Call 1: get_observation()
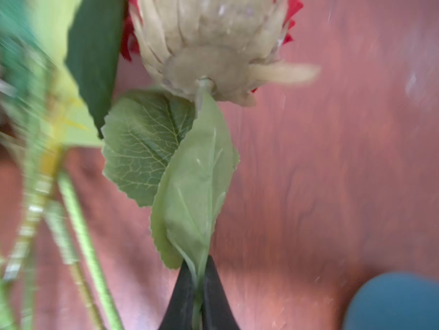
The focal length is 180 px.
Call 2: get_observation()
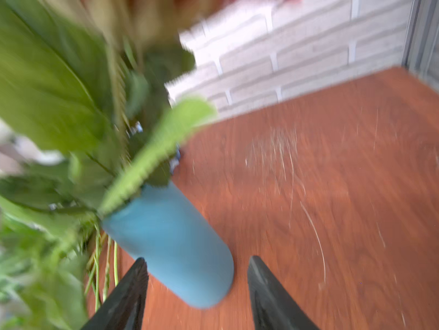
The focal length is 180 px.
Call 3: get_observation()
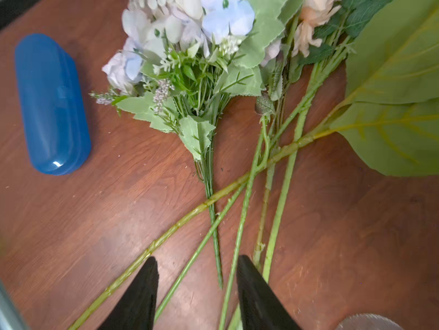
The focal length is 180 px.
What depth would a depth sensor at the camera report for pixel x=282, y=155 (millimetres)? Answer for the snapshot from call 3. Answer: about 198 millimetres
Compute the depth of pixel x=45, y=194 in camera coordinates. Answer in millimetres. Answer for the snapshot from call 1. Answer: about 111 millimetres
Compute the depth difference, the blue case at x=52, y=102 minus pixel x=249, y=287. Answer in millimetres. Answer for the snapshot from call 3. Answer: about 108 millimetres
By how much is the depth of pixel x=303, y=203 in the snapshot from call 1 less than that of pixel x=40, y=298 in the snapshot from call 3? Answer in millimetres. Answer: 29 millimetres
